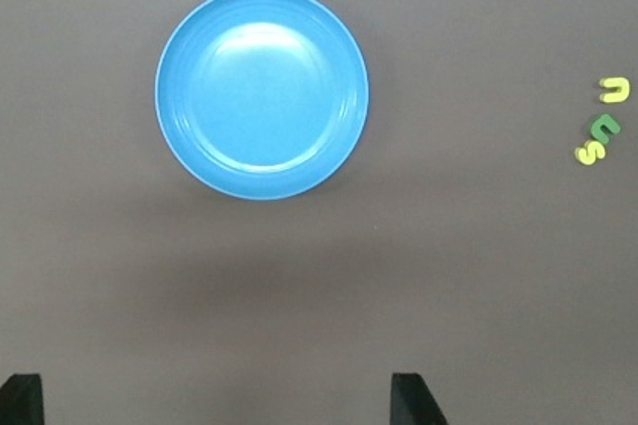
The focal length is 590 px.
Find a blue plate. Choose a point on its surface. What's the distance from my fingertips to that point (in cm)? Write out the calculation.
Where the fingertips would meet: pixel (218, 386), depth ≈ 16.4 cm
Blue plate: pixel (262, 93), depth ≈ 56.5 cm
Ahead = object depth − fingertip depth = 56.5 − 16.4 = 40.1 cm
Right of the fingertips ≈ 1.7 cm
Down from the fingertips ≈ -12.9 cm
Distance = √(ahead² + right² + down²) = √(40.1² + 1.7² + (-12.9)²) = 42.2 cm
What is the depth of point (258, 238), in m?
0.60
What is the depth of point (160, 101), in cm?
55.1
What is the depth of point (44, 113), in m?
0.58
